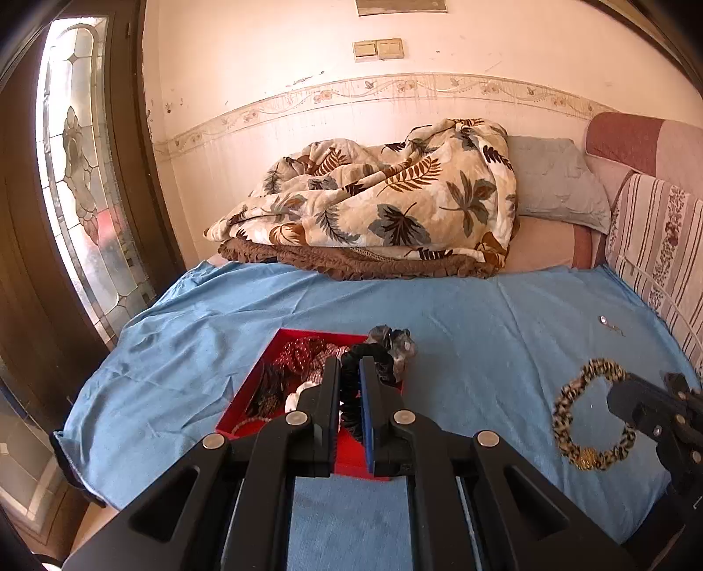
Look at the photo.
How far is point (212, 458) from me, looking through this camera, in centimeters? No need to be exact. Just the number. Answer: 6
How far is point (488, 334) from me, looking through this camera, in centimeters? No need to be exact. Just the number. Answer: 46
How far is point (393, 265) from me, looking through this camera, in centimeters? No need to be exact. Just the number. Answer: 67
